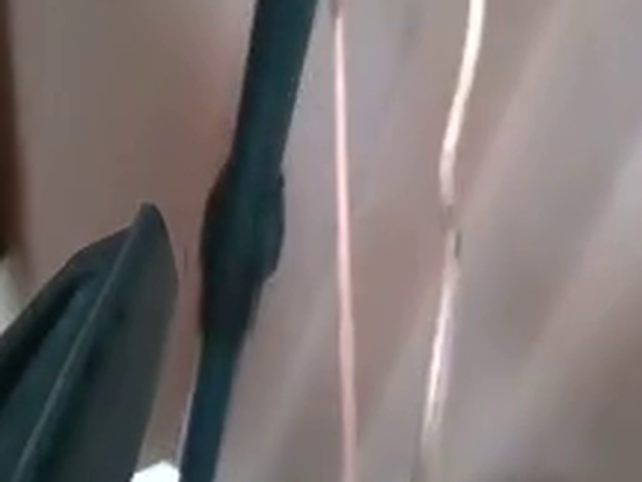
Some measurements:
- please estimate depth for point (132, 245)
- The depth of point (132, 245) is 14.9 centimeters.
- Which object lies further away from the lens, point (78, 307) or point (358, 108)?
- Comparing point (78, 307) with point (358, 108), the object at greater depth is point (358, 108).
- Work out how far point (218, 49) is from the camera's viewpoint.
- The picture puts point (218, 49) at a depth of 59.9 centimeters.
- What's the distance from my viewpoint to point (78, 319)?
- Measured from the camera, point (78, 319) is 13.0 centimeters away.
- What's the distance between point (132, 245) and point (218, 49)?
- Point (132, 245) and point (218, 49) are 46.5 centimeters apart.
